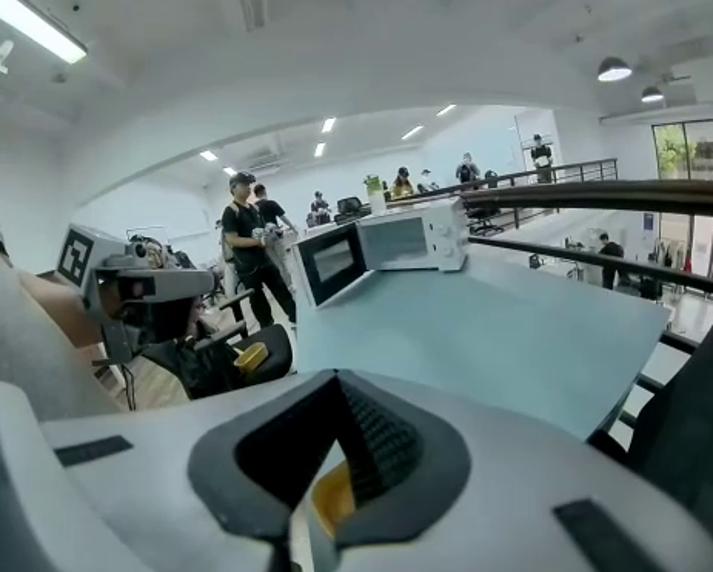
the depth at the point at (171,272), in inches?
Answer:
7.9
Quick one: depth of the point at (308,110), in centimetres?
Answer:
201.9
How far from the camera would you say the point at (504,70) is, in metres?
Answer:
2.325
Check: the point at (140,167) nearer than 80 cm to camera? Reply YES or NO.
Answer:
NO
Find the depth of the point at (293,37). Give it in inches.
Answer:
63.5
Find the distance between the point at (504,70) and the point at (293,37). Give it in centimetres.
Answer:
317.7
